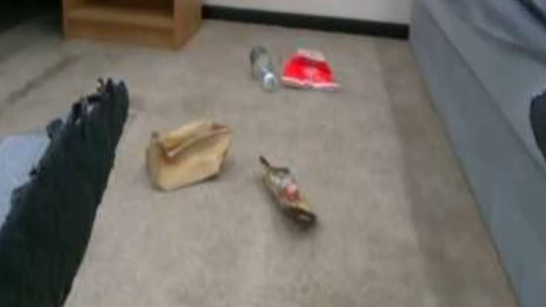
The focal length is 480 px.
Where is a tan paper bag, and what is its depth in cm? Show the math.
Position in the image: (184, 156)
Endpoints: (147, 165), (230, 142)
Apparent size = sqrt((230 - 147)^2 + (165 - 142)^2) = 86 px
Actual size: about 16.7 cm
Distance = focal length * actual size / apparent size = 480 * 16.7 / 86 = 93.2 cm
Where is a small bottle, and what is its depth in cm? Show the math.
Position in the image: (261, 64)
Endpoints: (255, 47), (270, 91)
Apparent size = sqrt((270 - 255)^2 + (91 - 47)^2) = 46 px
Actual size: about 13.7 cm
Distance = focal length * actual size / apparent size = 480 * 13.7 / 46 = 143.0 cm
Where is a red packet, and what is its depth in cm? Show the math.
Position in the image: (307, 69)
Endpoints: (283, 67), (331, 70)
Apparent size = sqrt((331 - 283)^2 + (70 - 67)^2) = 48 px
Actual size: about 14.4 cm
Distance = focal length * actual size / apparent size = 480 * 14.4 / 48 = 144.0 cm
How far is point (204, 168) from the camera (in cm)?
94.8
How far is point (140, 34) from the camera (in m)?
1.617
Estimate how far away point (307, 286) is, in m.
0.722
